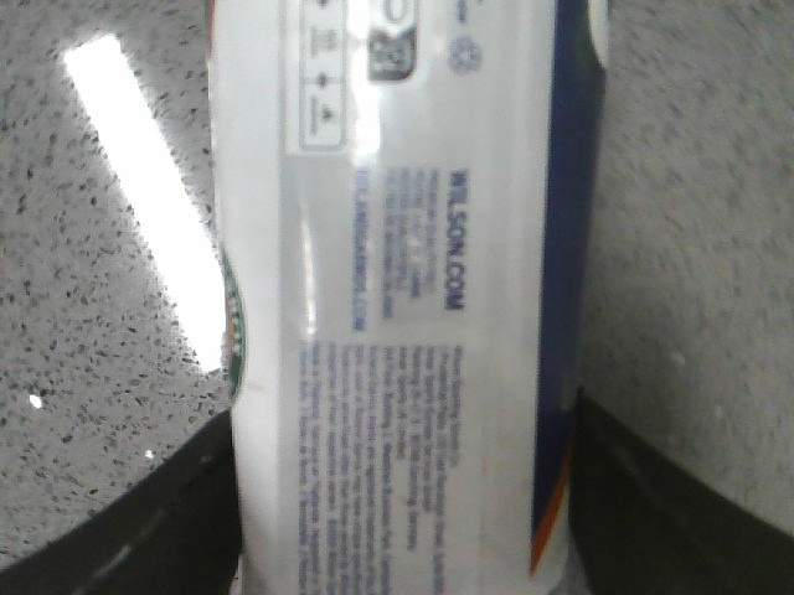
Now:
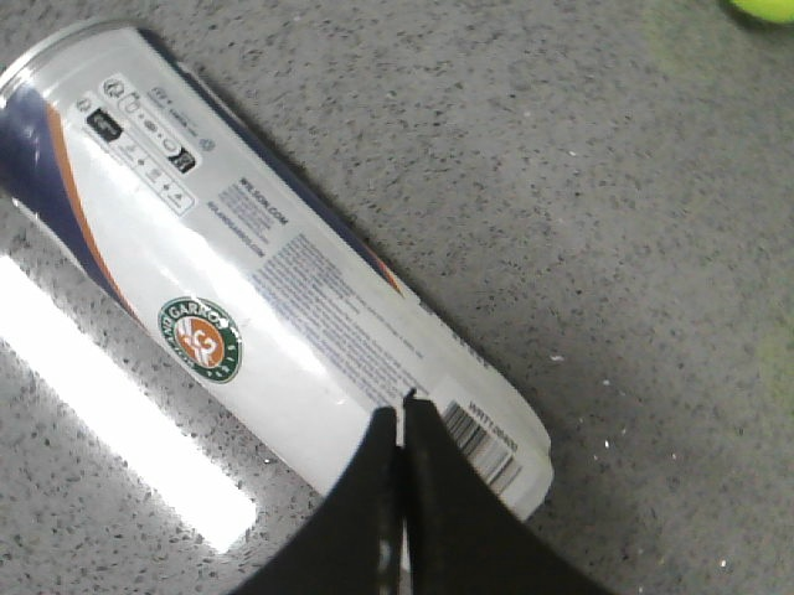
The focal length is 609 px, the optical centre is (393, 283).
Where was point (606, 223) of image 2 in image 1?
out of view
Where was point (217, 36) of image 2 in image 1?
out of view
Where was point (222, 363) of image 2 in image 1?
moved
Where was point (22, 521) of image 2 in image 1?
[40, 272]
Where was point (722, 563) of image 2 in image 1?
out of view
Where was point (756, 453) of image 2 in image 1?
out of view
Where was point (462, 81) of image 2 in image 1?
out of view
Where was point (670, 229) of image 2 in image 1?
out of view
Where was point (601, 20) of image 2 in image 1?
out of view
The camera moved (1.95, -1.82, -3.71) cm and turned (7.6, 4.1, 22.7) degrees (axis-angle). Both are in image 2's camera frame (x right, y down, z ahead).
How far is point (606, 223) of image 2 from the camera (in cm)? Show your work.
Same point in image 1: out of view, so can't triangulate
Depth ≈ 28.1 cm
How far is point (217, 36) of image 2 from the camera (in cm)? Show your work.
Same point in image 1: out of view, so can't triangulate
Depth ≈ 26.0 cm
